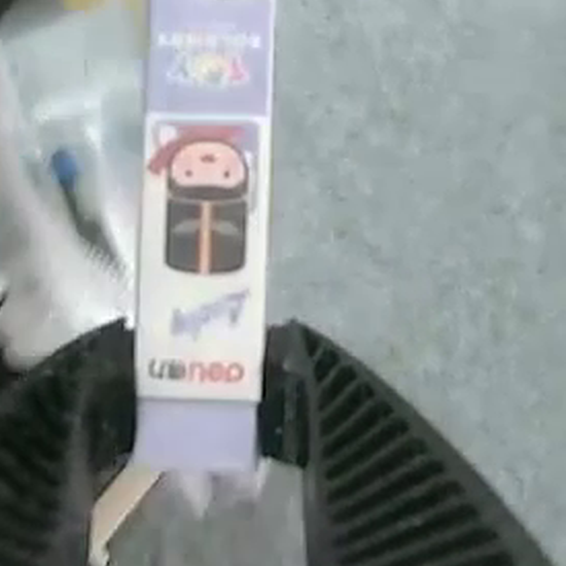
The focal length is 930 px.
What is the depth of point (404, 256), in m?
0.437
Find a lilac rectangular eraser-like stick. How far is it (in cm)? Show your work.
Pixel: (202, 274)
Endpoints: (141, 219), (269, 224)
Size in the image = sqrt((269 - 141)^2 + (224 - 219)^2) = 128 px
Actual size: about 1.7 cm
Distance = focal length * actual size / size in the image = 930 * 1.7 / 128 = 12.4 cm
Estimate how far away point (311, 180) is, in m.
0.427
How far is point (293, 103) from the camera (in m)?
0.437
